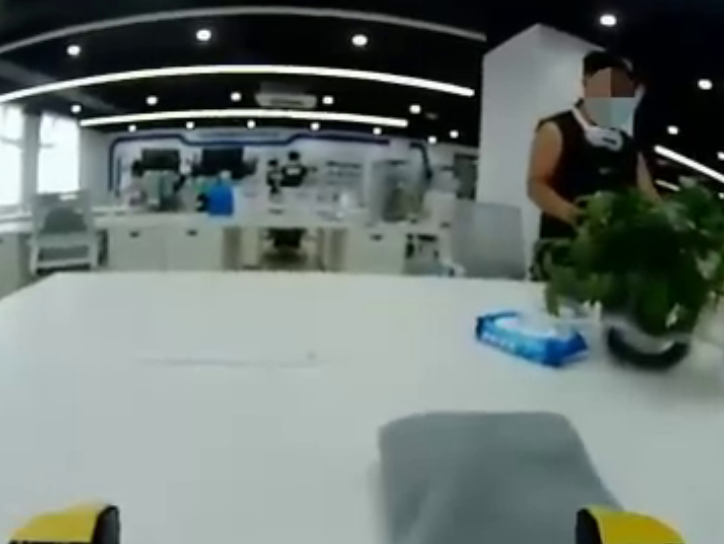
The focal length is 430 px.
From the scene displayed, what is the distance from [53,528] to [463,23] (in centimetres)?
417.6

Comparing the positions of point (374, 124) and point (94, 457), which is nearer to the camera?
point (94, 457)

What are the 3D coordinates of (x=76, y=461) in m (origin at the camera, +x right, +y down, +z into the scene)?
(-0.248, 0.156, 0.284)

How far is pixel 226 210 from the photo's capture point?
3.189m

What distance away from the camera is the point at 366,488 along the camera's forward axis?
30.6 cm

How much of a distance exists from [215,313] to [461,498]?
0.604 m

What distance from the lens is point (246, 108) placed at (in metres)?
5.317

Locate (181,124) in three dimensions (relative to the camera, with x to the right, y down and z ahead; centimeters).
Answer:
(-244.7, -211.3, 536.8)

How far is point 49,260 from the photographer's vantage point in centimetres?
223.7

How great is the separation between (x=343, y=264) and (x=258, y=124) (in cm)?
347.0

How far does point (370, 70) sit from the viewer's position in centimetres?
452.6

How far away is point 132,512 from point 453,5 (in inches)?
153.43

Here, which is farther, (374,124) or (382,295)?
(374,124)

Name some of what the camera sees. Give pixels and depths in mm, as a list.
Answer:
- potted plant (654, 262): 542 mm
- blue packet (528, 335): 616 mm
- grey towel (483, 508): 247 mm
- white table (161, 411): 393 mm

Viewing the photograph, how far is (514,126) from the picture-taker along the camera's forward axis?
3.276m

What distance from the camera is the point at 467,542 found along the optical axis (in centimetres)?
21.5

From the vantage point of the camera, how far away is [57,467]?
26.9 centimetres
